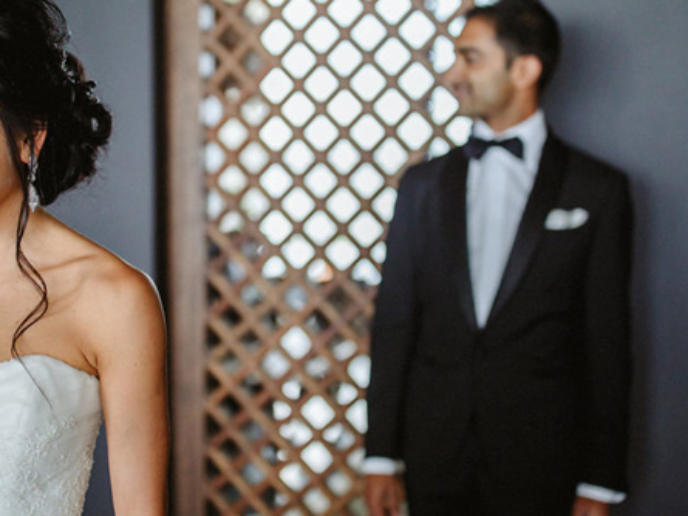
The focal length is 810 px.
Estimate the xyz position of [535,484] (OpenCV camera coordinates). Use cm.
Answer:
(38, 46, 171)

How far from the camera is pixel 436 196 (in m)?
1.80

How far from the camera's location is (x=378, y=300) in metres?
1.83

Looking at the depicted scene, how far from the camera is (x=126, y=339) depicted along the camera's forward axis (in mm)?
962

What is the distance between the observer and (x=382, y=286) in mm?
1825

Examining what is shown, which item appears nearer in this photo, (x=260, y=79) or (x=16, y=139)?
(x=16, y=139)

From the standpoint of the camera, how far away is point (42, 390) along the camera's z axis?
3.12 ft

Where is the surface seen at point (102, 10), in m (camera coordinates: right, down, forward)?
(-0.68, -0.70, 2.21)

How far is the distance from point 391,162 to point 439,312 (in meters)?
0.71

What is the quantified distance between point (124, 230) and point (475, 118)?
3.42 feet

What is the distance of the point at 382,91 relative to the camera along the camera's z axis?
7.10ft

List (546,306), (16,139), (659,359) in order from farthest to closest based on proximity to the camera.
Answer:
(659,359) > (546,306) > (16,139)

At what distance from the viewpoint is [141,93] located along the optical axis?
2209 millimetres

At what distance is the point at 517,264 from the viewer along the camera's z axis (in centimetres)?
170

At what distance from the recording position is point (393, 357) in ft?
5.90

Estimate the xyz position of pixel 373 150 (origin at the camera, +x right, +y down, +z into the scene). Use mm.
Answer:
(77, -289, 2192)

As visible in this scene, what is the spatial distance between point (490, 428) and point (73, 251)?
997 millimetres

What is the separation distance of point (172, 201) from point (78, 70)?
3.97ft

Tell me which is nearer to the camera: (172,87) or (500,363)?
(500,363)

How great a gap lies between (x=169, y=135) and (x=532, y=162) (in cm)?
104

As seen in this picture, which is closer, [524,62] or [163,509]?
[163,509]

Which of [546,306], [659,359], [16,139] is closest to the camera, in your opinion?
[16,139]

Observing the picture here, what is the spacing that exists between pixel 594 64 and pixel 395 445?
1021 millimetres
